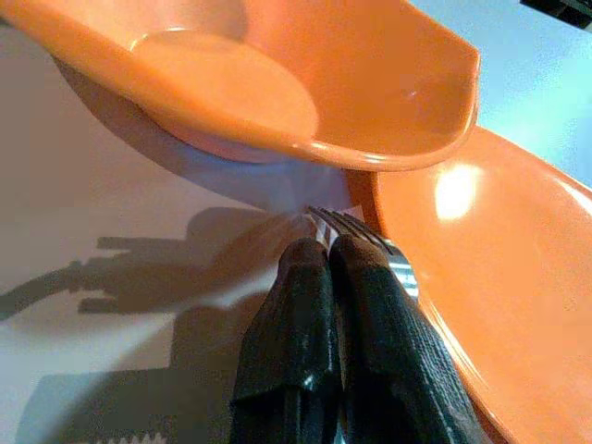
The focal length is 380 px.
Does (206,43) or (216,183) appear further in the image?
(206,43)

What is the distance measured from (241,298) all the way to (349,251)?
4.0 centimetres

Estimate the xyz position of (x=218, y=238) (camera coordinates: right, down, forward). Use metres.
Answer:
(-0.026, 0.006, 0.121)

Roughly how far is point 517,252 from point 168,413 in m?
0.181

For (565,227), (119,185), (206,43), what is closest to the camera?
(119,185)

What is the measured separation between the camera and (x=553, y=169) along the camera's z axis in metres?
0.245

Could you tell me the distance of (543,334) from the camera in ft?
0.540

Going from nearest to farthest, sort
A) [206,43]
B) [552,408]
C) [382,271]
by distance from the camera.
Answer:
[382,271] → [552,408] → [206,43]

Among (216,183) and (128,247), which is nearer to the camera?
(128,247)

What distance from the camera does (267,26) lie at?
0.183 m

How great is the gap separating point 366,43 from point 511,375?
0.160 m

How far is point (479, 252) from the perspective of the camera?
0.182 meters

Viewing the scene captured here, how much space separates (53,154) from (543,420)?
0.186 m

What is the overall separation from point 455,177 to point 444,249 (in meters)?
0.051

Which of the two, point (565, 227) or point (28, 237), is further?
point (565, 227)

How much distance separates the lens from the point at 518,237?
8.01 inches

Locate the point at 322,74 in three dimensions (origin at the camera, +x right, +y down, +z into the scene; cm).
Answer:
(1.1, -7.4, 19.0)

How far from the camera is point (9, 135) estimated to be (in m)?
0.114

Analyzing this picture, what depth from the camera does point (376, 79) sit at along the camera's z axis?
0.183m

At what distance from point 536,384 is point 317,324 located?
12.6 cm

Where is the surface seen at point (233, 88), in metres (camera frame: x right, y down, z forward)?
(-0.030, -0.059, 0.166)

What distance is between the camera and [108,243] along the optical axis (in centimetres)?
10.5

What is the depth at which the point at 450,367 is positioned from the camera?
2.44 inches
